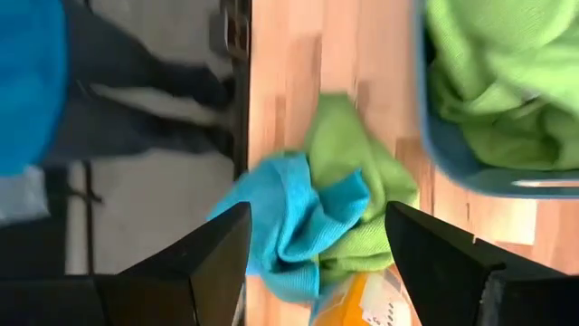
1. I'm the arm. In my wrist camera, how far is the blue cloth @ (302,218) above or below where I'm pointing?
down 8.2 cm
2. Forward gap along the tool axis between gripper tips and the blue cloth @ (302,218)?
13.1 cm
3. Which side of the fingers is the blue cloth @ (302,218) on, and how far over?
left 0.4 cm
